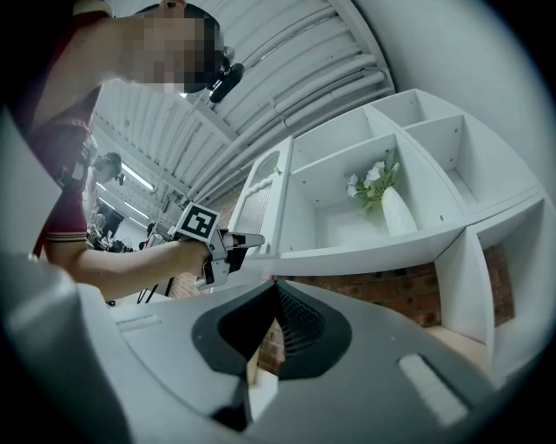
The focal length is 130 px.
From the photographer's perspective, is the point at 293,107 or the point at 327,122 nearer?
the point at 327,122

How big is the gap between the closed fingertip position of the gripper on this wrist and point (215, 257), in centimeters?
16.1

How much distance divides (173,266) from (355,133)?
85.7 centimetres

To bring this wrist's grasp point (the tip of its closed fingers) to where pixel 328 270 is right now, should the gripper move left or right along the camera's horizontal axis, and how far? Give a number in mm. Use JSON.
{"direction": "right", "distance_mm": 162}

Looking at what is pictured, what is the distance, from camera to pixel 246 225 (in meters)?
0.497

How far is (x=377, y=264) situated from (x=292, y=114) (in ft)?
4.423

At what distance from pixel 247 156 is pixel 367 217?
1459mm

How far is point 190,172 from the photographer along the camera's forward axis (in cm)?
231.2

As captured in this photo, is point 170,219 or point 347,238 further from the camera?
point 170,219

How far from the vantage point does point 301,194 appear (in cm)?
53.9

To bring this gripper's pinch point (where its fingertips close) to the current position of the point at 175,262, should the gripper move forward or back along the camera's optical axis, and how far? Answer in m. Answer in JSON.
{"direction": "forward", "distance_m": 0.079}

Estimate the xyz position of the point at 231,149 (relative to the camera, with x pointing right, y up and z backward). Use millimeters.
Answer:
(-570, 826, -1419)

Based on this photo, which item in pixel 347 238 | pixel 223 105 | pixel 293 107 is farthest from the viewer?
pixel 223 105

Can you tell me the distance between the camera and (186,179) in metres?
2.521

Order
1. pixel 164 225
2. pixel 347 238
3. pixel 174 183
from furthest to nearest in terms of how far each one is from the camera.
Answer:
pixel 164 225, pixel 174 183, pixel 347 238

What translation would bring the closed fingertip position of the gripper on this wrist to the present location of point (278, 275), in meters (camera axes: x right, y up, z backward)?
(0.004, -0.220, -0.490)

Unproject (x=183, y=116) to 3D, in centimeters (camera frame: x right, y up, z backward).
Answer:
(-138.3, 148.0, -136.1)

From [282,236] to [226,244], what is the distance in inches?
6.34

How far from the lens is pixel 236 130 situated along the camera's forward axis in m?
1.571

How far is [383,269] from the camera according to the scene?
342 millimetres

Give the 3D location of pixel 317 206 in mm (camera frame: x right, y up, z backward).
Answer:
(187, 56, -622)

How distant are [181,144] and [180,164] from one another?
1.698 ft

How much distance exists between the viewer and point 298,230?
1.467 feet

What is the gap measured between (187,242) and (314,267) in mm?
329

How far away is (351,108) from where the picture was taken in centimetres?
88.3

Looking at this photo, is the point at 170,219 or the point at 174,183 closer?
the point at 174,183

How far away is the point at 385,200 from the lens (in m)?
0.324
